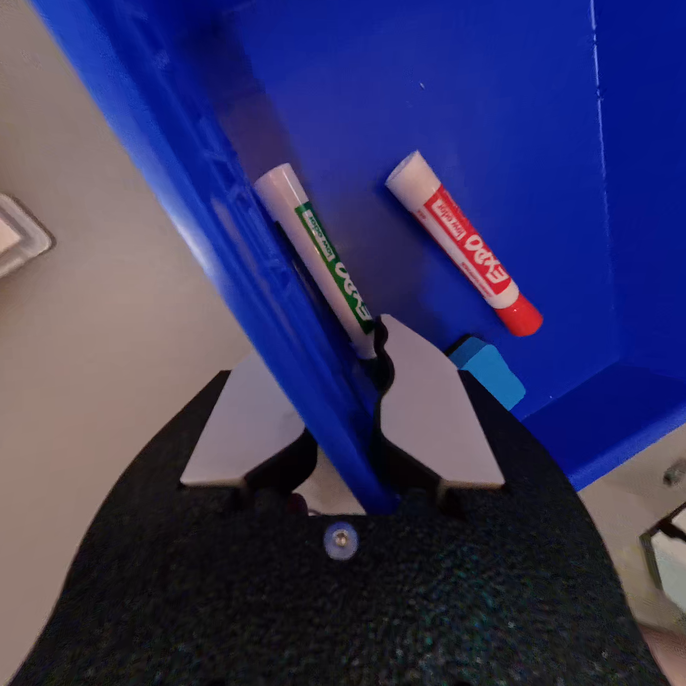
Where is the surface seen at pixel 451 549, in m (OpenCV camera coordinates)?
(0.018, 0.034, 0.048)

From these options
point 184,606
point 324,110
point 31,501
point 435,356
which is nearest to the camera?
point 184,606

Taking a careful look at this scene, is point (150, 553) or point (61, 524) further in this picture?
point (61, 524)

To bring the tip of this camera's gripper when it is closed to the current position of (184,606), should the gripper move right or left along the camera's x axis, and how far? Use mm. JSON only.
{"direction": "left", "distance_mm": 23}

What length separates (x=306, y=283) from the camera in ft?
0.44

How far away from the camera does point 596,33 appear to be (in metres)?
0.14

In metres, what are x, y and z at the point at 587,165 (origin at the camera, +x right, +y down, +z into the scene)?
(0.138, -0.100, 0.162)

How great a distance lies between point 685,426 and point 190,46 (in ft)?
1.51

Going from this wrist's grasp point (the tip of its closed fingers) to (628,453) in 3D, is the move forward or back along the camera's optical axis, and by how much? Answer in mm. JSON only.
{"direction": "forward", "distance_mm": 34}

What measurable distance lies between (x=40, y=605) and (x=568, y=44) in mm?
407

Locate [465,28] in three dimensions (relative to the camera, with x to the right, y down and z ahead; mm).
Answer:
(54, -139, 127)

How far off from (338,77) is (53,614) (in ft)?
0.58

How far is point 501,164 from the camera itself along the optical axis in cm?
15.0

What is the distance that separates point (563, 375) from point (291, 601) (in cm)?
23.8

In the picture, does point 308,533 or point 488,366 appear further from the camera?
point 488,366

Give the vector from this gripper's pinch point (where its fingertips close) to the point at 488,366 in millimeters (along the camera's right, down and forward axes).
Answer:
(84, 24, 22)

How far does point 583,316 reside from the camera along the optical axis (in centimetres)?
19.7

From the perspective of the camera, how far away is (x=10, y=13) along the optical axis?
3.77 inches

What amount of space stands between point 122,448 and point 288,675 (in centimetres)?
15.6

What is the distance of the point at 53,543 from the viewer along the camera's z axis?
15.5 cm

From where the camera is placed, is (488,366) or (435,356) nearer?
(435,356)

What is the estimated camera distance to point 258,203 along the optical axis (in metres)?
0.12

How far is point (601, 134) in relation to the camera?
0.515 ft

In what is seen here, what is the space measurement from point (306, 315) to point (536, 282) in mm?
160

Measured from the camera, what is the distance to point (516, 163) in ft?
0.50

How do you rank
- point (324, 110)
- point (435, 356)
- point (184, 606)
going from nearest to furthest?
1. point (184, 606)
2. point (435, 356)
3. point (324, 110)

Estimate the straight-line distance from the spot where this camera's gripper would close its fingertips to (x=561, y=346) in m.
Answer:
0.16
